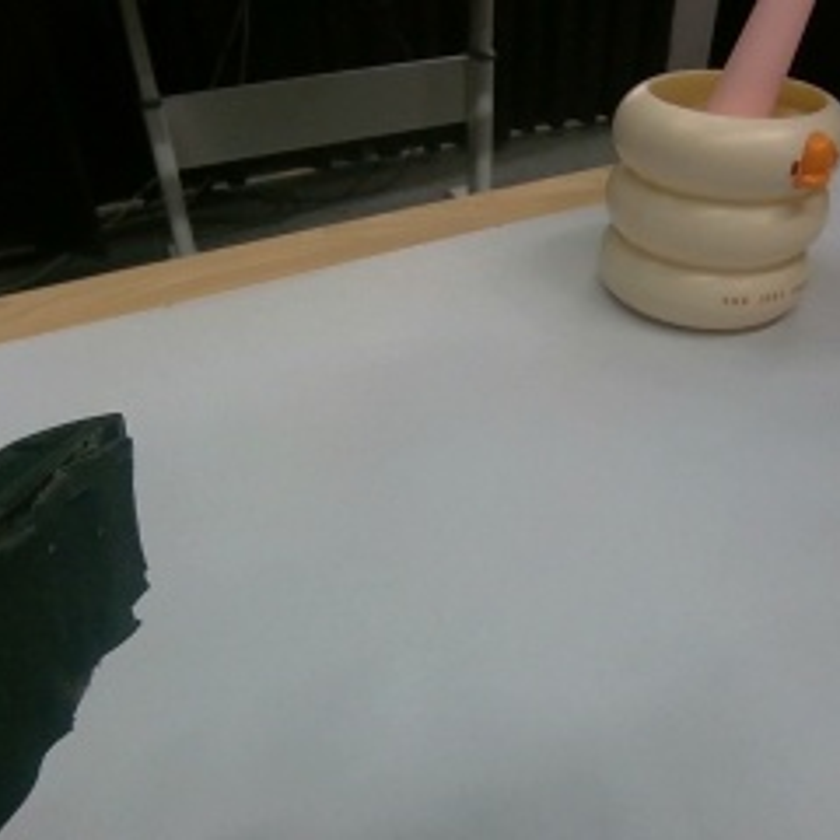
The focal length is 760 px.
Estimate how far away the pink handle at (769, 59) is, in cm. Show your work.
True span ≈ 2.4 cm
Edges: (738, 47), (790, 67)
Apparent span = √((790 - 738)² + (67 - 47)²) = 56 px
Distance = focal length × true span / apparent span = 760 × 2.4 / 56 = 32.6 cm
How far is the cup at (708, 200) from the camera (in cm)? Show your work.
True span ≈ 9.5 cm
Edges: (609, 188), (825, 214)
Apparent span = √((825 - 609)² + (214 - 188)²) = 218 px
Distance = focal length × true span / apparent span = 760 × 9.5 / 218 = 33.1 cm
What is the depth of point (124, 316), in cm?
38.7
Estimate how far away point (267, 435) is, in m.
0.31
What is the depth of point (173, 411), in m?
0.32
